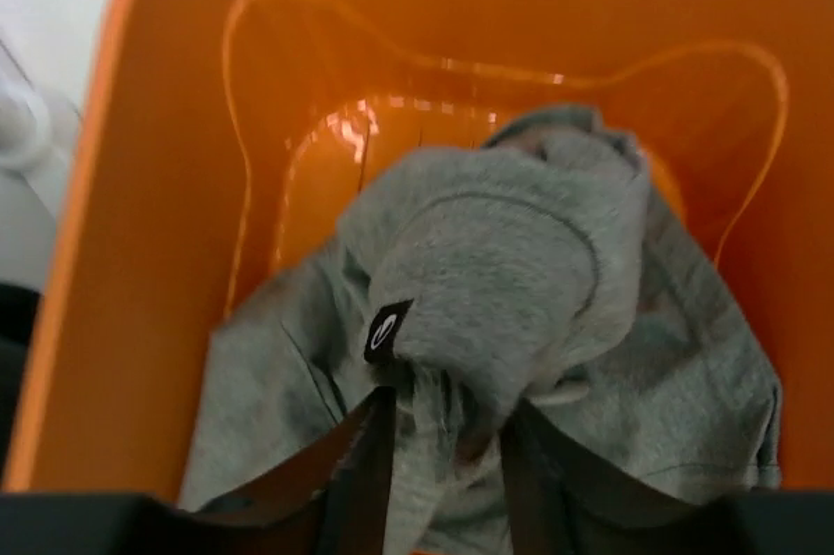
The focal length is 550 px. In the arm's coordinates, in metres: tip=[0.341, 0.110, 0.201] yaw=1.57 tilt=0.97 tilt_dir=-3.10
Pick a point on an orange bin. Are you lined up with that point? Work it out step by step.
Orange bin: pixel (246, 109)
Spot straight below the gripper: (445, 402)
Error right in the picture ≈ -0.105 m
Error up in the picture ≈ 0.140 m
Picture right, in the arm's axes = (cos(yaw), sin(yaw)) = (cos(1.57), sin(1.57)) = (0.001, 1.000)
Picture up, in the arm's axes = (-sin(yaw), cos(yaw)) = (-1.000, 0.001)
Move = error right × picture right + error up × picture up = -0.105 × (0.001, 1.000) + 0.140 × (-1.000, 0.001) = (-0.140, -0.105) m
New position = tip + move = (0.341, 0.110) + (-0.140, -0.105) = (0.201, 0.005) m
Distance to move = √((-0.140)² + (-0.105)²) = 0.175 m
Lined up (within 0.02 m)? 0.175 ≥ 0.02, so no
